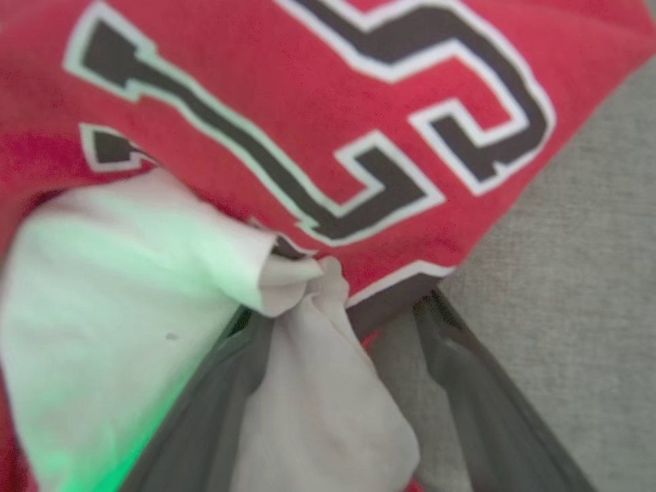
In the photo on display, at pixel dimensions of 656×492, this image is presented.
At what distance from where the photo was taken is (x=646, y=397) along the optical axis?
0.113 m

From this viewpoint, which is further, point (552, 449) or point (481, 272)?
point (481, 272)

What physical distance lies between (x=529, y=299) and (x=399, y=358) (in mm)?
55

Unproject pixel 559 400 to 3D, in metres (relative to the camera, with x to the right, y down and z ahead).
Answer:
(0.084, 0.056, 0.118)

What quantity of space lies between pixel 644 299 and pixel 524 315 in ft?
0.150

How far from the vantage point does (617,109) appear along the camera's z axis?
13.8 centimetres

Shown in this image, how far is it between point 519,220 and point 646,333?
0.062 meters

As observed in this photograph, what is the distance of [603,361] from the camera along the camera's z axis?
11.8 cm

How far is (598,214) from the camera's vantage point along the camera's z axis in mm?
129

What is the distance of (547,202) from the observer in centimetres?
13.4

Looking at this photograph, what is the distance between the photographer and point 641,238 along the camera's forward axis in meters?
0.124

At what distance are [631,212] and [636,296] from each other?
0.112ft

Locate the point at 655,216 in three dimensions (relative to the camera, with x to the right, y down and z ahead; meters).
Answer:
(0.132, -0.012, 0.125)

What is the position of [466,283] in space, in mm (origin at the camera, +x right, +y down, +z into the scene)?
(55, 15, 133)

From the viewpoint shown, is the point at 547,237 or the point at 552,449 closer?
the point at 552,449

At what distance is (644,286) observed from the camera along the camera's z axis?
4.75 inches

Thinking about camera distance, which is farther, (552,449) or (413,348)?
(413,348)

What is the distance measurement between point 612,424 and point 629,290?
0.162ft

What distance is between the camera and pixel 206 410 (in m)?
0.066

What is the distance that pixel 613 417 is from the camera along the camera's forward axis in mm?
114

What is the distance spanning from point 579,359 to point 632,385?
0.020 m
